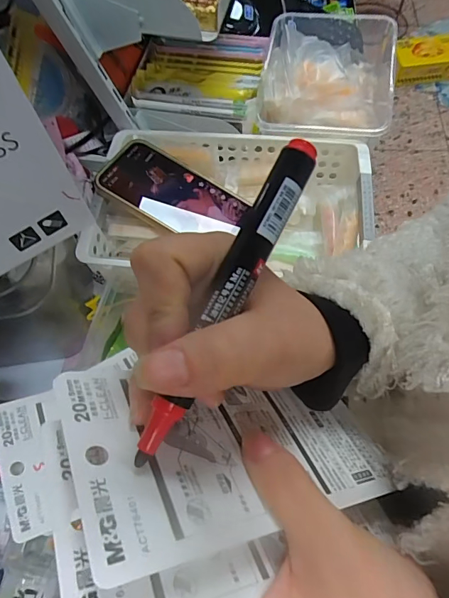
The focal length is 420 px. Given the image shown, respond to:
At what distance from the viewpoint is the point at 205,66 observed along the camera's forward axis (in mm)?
466

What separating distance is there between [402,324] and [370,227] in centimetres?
18.6

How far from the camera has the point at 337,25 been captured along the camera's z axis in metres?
0.528

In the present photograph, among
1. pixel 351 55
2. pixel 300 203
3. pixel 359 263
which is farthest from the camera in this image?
pixel 351 55

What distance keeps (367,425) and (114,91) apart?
1.230ft

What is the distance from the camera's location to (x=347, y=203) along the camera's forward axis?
400 mm

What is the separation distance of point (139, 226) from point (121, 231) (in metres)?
0.019

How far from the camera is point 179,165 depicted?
1.391 feet

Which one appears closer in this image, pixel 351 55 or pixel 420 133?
pixel 351 55

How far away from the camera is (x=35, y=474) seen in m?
0.266

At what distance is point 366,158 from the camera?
0.415 m

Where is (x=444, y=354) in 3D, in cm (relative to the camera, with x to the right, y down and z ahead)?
(9.2, 2.3, 17.4)

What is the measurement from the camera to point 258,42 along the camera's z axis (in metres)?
0.481

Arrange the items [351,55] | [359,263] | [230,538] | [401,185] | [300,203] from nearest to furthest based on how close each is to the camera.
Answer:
[230,538] < [359,263] < [300,203] < [351,55] < [401,185]

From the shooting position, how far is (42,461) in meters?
0.268

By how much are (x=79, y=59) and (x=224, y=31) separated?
0.653 ft

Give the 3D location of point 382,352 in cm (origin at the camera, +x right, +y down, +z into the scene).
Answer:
(7.6, 2.6, 20.0)

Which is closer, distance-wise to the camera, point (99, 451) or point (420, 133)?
point (99, 451)

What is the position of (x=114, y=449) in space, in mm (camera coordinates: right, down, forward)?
(-41, 56, 155)

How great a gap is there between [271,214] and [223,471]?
0.104 m

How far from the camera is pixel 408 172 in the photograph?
167.0 centimetres

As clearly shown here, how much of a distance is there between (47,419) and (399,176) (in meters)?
1.709

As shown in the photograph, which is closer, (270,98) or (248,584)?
(248,584)
